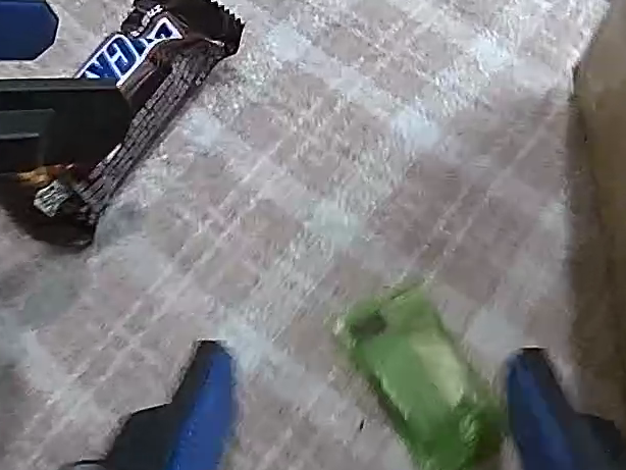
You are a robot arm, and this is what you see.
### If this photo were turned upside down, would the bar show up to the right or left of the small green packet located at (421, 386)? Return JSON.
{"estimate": "right"}

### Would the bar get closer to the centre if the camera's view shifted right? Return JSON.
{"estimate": "no"}

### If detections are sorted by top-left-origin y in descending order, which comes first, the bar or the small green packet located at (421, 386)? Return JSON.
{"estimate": "the small green packet"}

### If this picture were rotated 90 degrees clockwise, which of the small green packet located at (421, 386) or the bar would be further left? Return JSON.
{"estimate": "the small green packet"}

